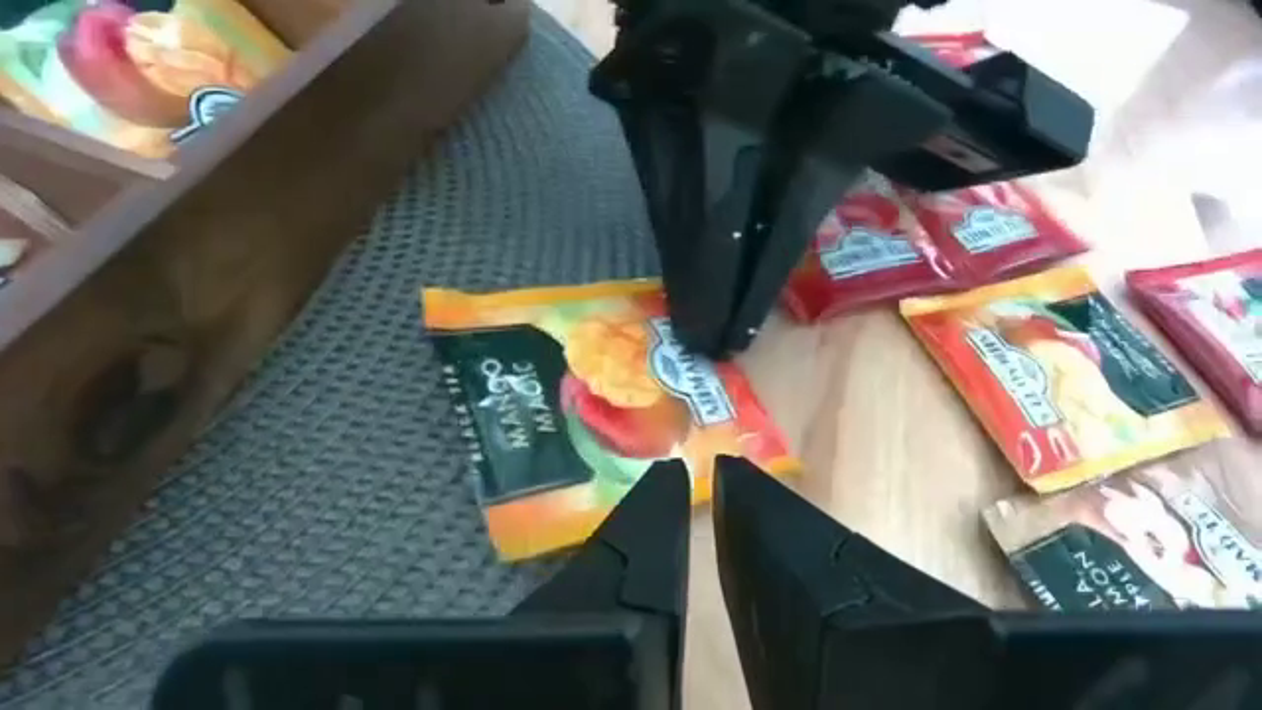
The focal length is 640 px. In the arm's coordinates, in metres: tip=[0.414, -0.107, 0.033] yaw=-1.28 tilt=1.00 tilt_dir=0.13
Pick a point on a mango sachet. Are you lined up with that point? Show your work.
Mango sachet: pixel (594, 413)
Going straight down, the gripper lands at: (650, 539)
Error right in the image ~ -0.013 m
Error up in the image ~ 0.025 m
Image right, in the arm's axes = (cos(yaw), sin(yaw)) = (cos(-1.28), sin(-1.28)) = (0.287, -0.958)
Image up, in the arm's axes = (-sin(yaw), cos(yaw)) = (0.958, 0.287)
Move = error right * image right + error up * image up = -0.013 * (0.287, -0.958) + 0.025 * (0.958, 0.287) = (0.020, 0.020) m
Goal = tip + move = (0.414, -0.107) + (0.020, 0.020) = (0.434, -0.087) m
Length of the move = sqrt(0.020**2 + 0.020**2) = 0.028 m
Lined up (within 0.02 m)? 0.028 >= 0.02, so no
